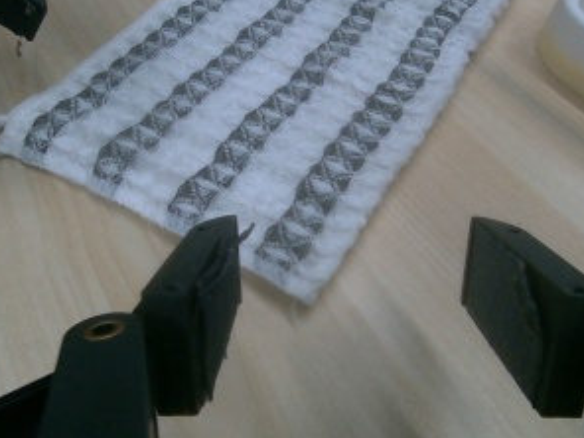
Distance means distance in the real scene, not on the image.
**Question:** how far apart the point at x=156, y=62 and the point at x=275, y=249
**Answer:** Approximately 0.106 metres.

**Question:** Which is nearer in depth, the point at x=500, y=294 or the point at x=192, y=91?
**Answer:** The point at x=500, y=294.

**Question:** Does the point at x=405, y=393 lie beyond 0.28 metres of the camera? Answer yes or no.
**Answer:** No.

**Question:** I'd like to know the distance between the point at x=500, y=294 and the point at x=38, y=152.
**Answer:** Approximately 0.163 metres.

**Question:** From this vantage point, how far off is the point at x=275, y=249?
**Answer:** Approximately 0.141 metres.

